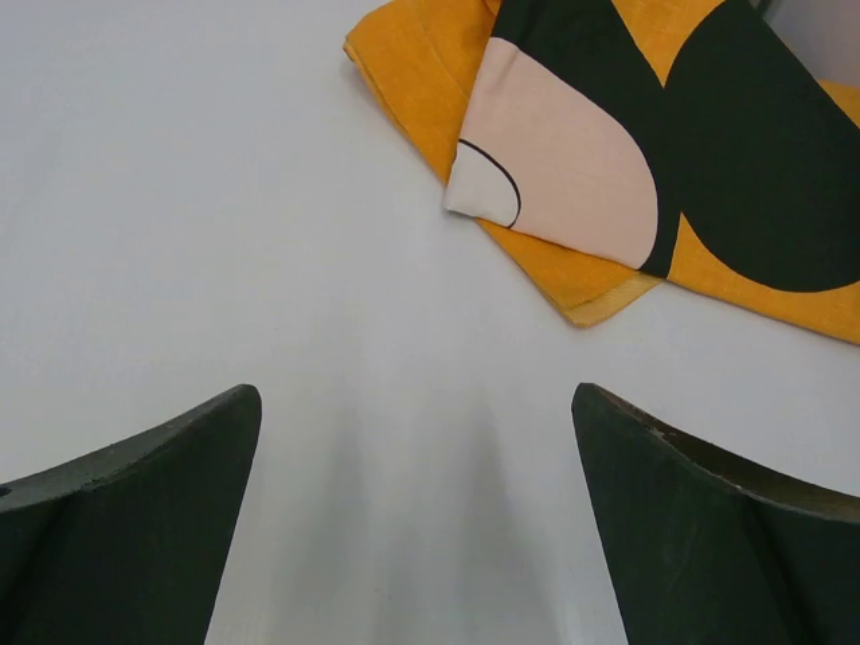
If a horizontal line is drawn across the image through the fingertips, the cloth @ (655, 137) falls above it.
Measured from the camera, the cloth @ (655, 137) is 279 mm away.
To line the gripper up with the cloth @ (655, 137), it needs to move 125 mm right.
